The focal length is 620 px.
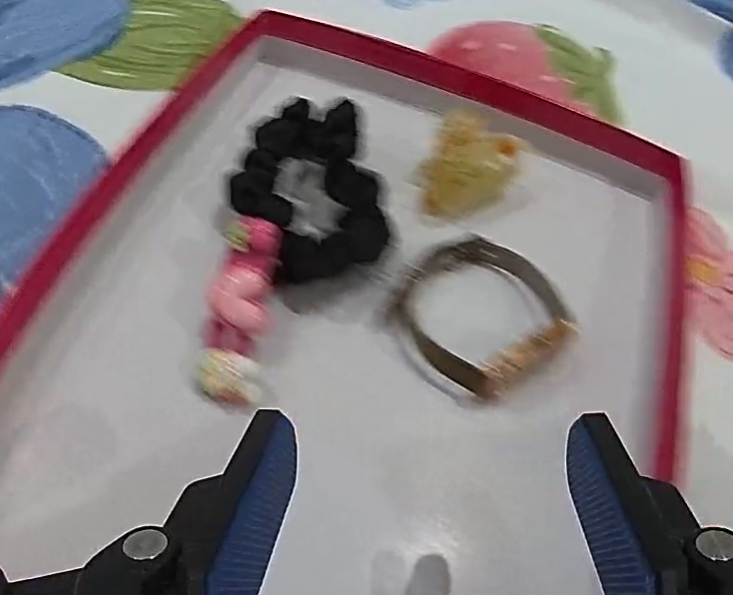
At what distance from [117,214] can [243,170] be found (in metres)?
0.049

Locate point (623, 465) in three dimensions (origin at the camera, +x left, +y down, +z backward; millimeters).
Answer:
(-43, 29, -95)

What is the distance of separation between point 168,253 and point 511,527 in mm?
149

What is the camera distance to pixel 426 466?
19.0cm

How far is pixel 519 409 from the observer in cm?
20.5

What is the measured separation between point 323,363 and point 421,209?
80 mm

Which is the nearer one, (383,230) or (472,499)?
(472,499)

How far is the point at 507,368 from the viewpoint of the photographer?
19.0cm

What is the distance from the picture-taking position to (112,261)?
0.205 m

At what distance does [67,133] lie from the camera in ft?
0.728

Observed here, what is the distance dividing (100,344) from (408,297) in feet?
0.351

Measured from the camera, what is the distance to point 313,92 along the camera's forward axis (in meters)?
0.265

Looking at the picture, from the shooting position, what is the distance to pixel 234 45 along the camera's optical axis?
254 mm

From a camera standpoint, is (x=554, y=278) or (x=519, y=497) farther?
(x=554, y=278)

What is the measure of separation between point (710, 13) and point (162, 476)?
405mm

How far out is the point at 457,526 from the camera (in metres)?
0.181

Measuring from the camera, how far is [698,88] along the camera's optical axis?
0.309 meters

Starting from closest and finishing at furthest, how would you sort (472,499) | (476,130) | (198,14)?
(472,499) < (476,130) < (198,14)

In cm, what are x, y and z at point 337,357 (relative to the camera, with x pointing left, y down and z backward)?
(1.0, 2.0, -20.6)

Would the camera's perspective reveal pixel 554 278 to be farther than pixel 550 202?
No

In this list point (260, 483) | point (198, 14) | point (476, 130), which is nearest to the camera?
point (260, 483)

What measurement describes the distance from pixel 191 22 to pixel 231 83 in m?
0.048

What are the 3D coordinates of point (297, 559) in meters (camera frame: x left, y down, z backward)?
(0.022, 0.077, -0.169)
